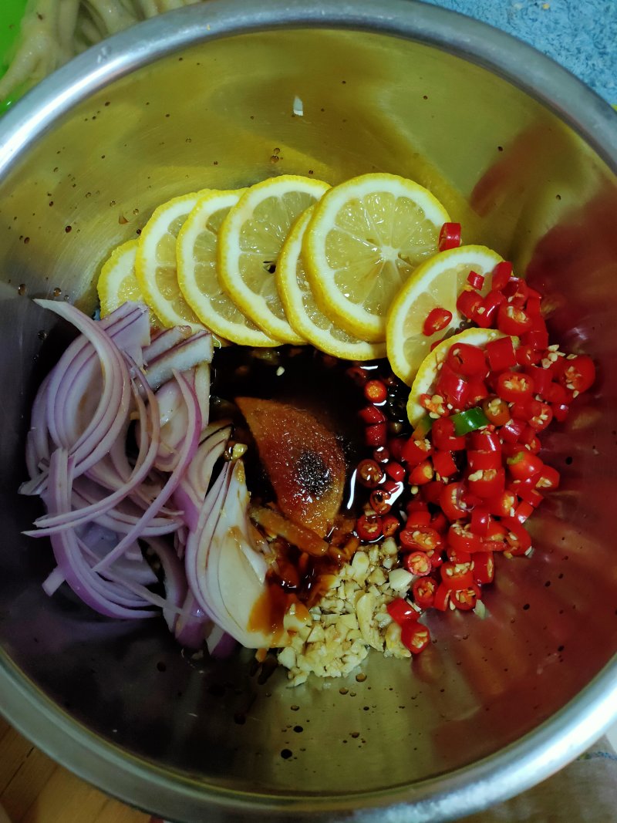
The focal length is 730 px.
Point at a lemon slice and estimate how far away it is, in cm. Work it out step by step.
Pixel: (369, 247)
Endpoints: (335, 322), (402, 177)
Size in the image = √((402 − 335)² + (322 − 177)²) = 160 px
Real size ≈ 5.6 cm
Depth = focal length × real size ÷ size in the image = 730 × 5.6 ÷ 160 = 25.5 cm
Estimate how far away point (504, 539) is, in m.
0.25
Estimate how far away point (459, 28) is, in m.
0.22
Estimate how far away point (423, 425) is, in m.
0.26
